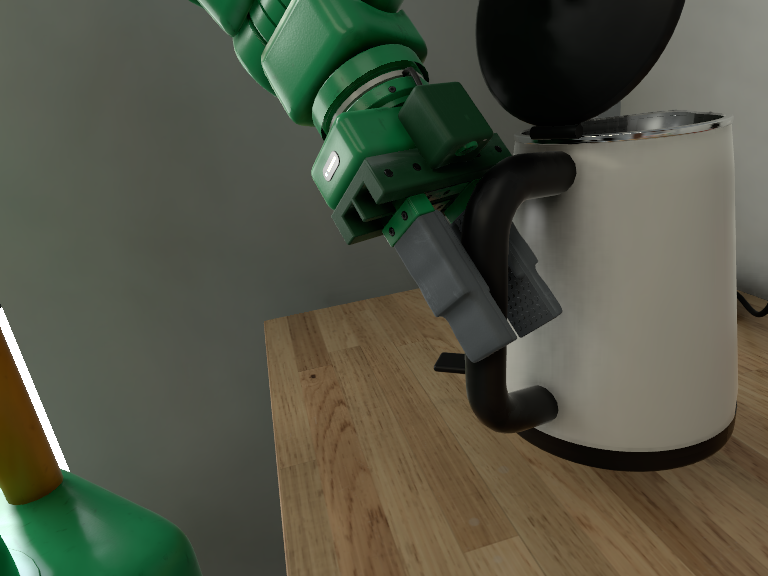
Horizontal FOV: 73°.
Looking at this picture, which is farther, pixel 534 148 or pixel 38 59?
pixel 38 59

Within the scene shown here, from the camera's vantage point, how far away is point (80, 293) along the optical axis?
0.817 m

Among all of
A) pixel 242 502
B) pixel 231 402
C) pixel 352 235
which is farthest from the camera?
pixel 242 502

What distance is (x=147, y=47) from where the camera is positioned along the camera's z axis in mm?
746

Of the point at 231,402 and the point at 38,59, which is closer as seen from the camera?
the point at 38,59

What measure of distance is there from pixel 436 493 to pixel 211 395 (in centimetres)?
63.4

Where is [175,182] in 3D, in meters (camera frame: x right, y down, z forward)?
(-0.328, -0.166, 0.810)

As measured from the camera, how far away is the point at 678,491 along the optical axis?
38.0 cm

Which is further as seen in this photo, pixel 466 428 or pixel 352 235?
pixel 466 428

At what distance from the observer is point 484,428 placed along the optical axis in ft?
1.569

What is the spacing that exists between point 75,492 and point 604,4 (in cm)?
61.8

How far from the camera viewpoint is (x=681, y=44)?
27.35 inches

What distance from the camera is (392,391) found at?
1.830 ft

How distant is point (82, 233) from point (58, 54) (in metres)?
0.253

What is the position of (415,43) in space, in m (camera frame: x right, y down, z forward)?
(0.018, -0.137, 0.288)

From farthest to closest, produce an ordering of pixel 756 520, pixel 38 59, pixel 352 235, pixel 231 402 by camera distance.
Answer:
pixel 231 402 > pixel 38 59 > pixel 756 520 > pixel 352 235

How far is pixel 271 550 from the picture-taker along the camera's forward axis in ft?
3.524

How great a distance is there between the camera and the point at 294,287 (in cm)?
91.9

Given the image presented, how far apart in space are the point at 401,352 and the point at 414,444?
182 mm

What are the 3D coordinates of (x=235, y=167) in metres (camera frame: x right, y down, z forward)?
(-0.239, -0.194, 0.830)

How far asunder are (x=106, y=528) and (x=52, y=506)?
0.083m

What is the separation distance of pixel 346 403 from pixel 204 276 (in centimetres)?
43.7

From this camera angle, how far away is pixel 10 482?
51.4 cm
